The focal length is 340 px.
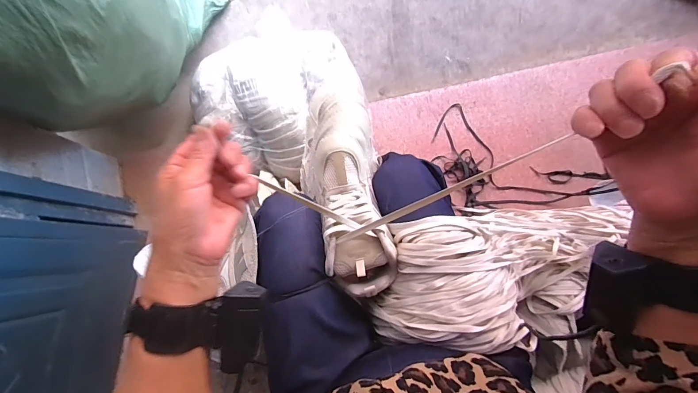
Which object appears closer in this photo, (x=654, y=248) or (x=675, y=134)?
(x=675, y=134)

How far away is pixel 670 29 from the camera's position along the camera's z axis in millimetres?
1102

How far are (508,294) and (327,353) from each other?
25.4 cm

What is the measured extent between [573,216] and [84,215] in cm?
102.9

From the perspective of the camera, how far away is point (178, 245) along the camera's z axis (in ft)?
0.865

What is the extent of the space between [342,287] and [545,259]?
376 mm

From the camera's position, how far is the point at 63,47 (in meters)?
0.516

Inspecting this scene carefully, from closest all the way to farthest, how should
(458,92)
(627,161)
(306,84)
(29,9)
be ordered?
(627,161)
(29,9)
(306,84)
(458,92)

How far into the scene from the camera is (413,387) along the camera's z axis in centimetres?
30.7

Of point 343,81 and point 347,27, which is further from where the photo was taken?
point 347,27

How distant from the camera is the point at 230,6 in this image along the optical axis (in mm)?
1084

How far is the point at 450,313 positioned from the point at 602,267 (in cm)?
21.9

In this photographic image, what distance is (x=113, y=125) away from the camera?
1027mm

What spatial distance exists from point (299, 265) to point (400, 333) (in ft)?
0.522

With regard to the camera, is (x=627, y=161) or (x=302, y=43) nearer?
(x=627, y=161)

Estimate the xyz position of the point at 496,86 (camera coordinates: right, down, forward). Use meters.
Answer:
(0.438, -0.326, 1.012)

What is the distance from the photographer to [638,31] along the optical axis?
1088 millimetres

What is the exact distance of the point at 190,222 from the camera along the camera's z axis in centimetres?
26.7

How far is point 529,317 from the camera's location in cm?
63.5

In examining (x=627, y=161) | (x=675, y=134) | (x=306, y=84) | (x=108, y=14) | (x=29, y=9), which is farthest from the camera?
(x=306, y=84)

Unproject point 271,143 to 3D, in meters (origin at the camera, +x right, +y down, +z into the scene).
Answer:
(-0.191, -0.132, 0.845)

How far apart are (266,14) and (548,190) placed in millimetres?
953

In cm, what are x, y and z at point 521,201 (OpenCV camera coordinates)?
(48.3, 1.3, 95.9)
